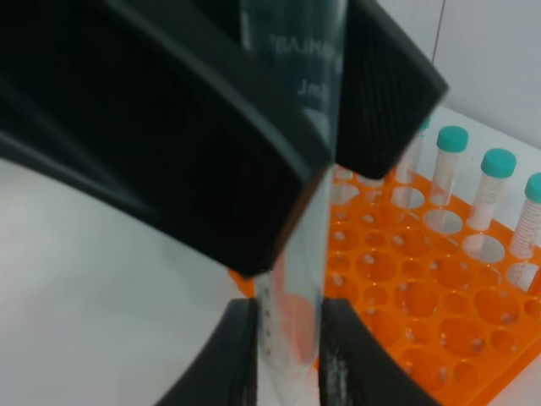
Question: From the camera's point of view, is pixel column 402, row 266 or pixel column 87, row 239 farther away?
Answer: Pixel column 87, row 239

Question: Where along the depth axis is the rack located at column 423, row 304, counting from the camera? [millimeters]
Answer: About 352 millimeters

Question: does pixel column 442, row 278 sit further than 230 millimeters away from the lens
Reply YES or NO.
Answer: YES

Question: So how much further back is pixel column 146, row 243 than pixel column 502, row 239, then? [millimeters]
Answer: About 85 millimeters

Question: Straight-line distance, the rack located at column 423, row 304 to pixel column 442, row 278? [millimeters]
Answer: About 32 millimeters

